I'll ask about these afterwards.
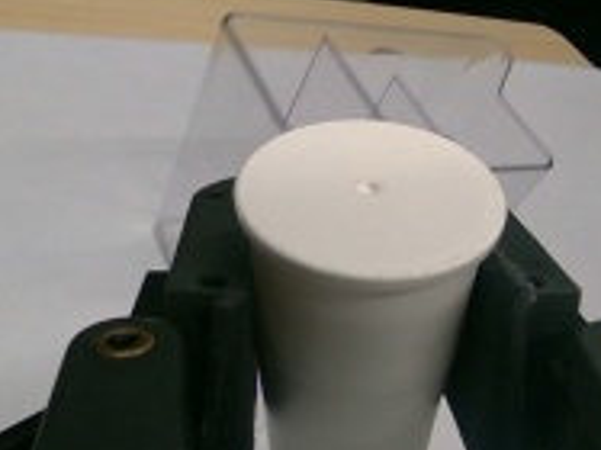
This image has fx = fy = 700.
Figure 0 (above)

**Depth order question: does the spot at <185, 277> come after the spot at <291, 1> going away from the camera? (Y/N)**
N

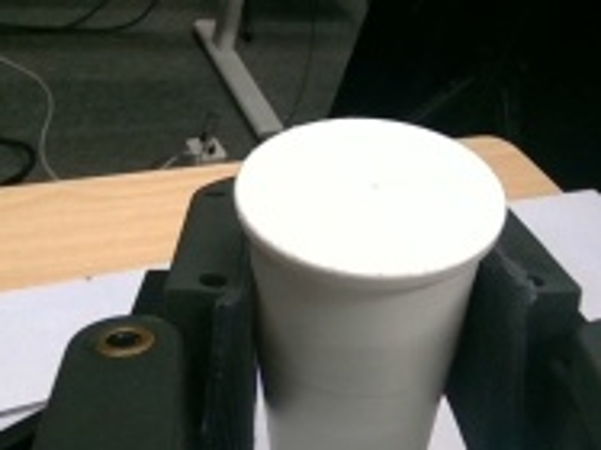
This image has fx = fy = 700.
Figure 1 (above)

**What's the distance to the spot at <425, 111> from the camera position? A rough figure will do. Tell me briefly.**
The camera is 133 cm from the spot at <425, 111>.

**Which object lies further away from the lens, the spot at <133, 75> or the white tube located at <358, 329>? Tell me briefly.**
The spot at <133, 75>.

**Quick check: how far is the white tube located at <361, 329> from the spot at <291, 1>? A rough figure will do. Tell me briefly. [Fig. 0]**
About 47 cm.

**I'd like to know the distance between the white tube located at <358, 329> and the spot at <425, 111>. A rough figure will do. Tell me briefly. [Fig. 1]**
roughly 129 cm

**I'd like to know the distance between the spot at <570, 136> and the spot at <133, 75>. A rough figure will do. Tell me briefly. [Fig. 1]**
Around 100 cm.

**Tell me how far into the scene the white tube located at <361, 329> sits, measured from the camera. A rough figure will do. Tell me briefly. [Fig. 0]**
Maybe 8 cm.

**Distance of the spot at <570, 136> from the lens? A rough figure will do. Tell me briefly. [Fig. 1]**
It's about 103 cm away.

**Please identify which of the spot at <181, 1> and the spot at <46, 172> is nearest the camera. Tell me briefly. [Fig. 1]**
The spot at <46, 172> is closer to the camera.

